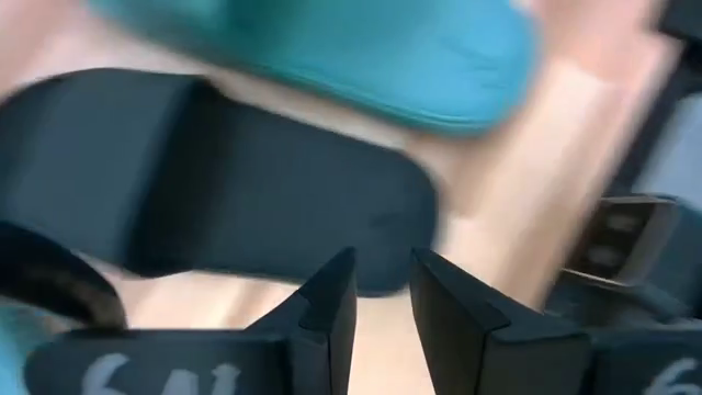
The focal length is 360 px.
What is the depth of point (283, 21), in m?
0.176
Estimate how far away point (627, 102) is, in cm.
20.4
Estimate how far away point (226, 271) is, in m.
0.168
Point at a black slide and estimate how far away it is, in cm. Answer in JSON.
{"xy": [173, 181], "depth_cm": 15.1}
